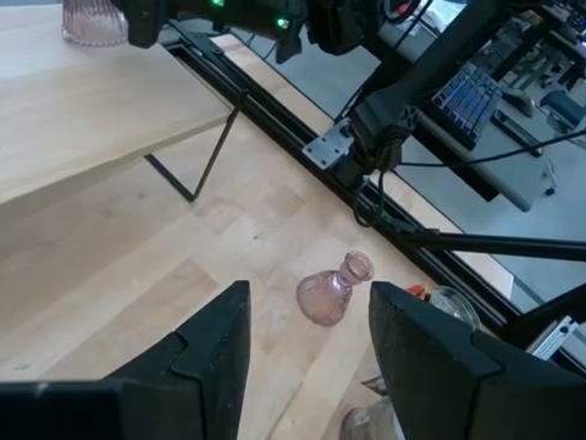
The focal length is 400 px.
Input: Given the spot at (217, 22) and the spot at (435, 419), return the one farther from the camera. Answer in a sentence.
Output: It would be the spot at (217, 22).
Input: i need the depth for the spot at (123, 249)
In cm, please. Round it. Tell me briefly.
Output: Estimated at 42 centimeters.
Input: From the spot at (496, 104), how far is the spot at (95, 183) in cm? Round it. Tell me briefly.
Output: roughly 106 centimeters
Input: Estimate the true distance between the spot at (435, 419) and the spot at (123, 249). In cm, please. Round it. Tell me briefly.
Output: Around 41 centimeters, point to point.
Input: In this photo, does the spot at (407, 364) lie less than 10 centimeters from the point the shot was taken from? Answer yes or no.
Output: yes
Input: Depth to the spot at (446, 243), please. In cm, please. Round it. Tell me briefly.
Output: 62 centimeters, roughly.
